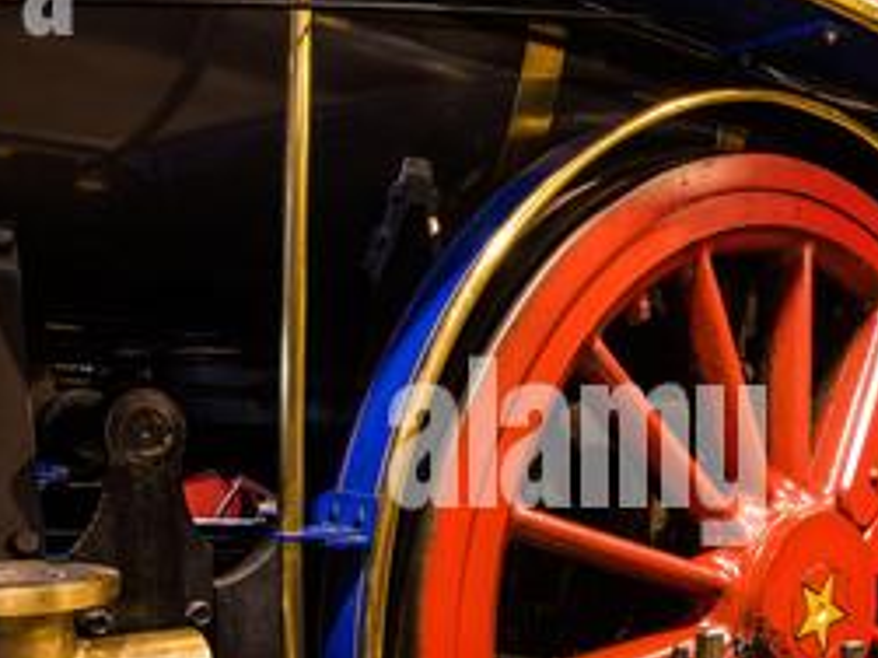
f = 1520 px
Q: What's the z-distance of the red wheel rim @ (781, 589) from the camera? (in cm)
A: 259 centimetres.
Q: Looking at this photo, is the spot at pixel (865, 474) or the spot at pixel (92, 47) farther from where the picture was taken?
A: The spot at pixel (865, 474).
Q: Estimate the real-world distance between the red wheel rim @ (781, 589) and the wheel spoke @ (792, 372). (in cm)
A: 41 centimetres.
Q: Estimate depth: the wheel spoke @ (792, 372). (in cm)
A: 275 centimetres.
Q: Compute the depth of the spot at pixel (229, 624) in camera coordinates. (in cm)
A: 222 centimetres.
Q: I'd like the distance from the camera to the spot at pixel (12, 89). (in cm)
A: 205 centimetres.
